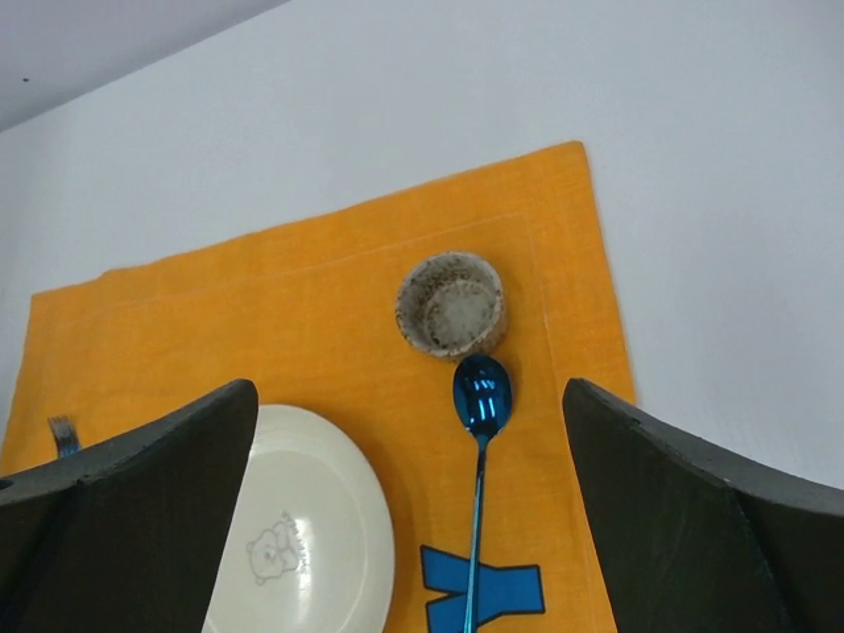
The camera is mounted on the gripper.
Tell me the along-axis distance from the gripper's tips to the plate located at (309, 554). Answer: 0.9in along the approach axis.
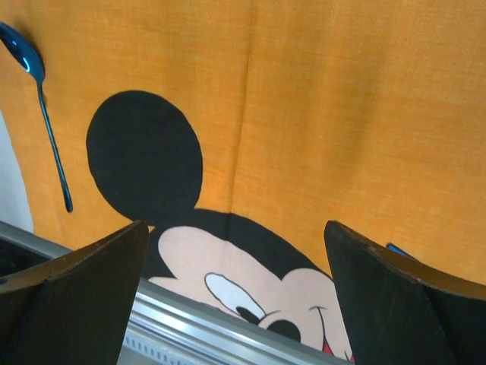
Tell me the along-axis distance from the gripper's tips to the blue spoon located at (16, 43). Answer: 7.4in along the approach axis.
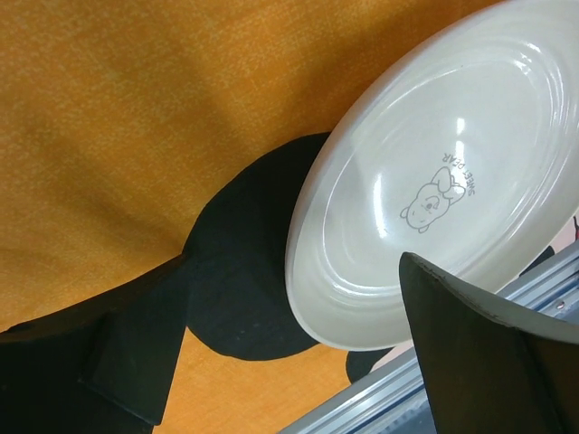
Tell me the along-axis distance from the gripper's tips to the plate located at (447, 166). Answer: 2.3in along the approach axis.
